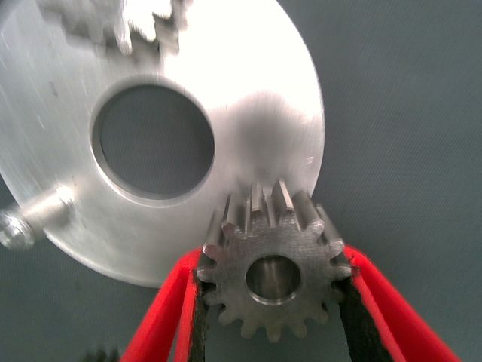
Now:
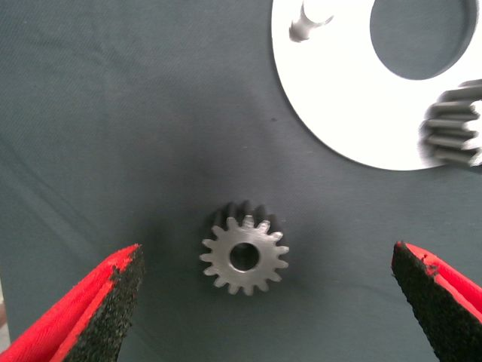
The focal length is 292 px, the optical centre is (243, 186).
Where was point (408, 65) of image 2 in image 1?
[165, 184]
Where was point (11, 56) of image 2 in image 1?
out of view
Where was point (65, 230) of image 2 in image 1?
out of view
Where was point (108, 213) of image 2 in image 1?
out of view
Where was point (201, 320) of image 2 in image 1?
out of view
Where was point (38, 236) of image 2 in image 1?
out of view
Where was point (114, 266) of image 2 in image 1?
on the gripper
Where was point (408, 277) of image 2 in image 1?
on the gripper
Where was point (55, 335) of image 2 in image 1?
on the gripper
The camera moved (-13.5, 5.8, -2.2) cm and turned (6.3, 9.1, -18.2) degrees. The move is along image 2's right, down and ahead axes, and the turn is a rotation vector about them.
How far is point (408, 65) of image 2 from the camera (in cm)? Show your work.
Same point in image 1: (165, 184)
Lens distortion: small
Without the rotation = (165, 184) rotated by (-6.3, -9.1, 18.2) degrees = (113, 183)
Shift in x = 113 - 408 = -295 px
Pixels from centre = 113 - 243 = -130 px
Depth = (focal length * move right - pixels from centre * move ahead) / shift = (292 * (-13.5) - (-130) * (-2.2)) / (-295) = (-3942 - 286) / (-295) = -4228 / (-295) = 14.3 cm
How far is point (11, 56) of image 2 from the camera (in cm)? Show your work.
Same point in image 1: out of view, so can't triangulate
Depth ≈ 14.0 cm
